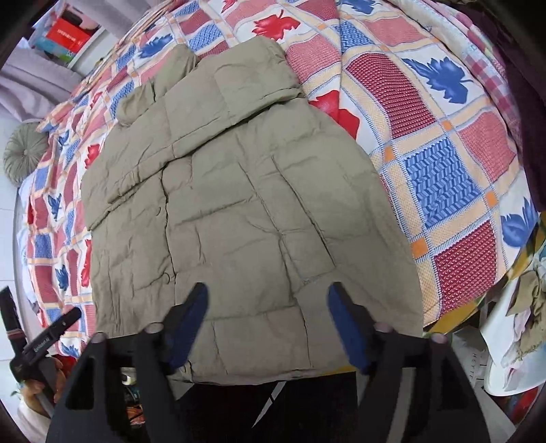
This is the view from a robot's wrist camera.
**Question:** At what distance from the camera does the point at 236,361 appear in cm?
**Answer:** about 19.7 cm

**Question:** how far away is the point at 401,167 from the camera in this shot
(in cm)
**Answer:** about 20.1 cm

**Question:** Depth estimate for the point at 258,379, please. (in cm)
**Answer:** about 19.2 cm

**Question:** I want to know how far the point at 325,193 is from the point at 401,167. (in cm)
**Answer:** about 10.4 cm

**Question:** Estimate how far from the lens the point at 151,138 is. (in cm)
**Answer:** about 28.7 cm

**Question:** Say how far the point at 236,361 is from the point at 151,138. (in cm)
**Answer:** about 35.1 cm

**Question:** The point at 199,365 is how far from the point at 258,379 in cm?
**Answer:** about 7.3 cm

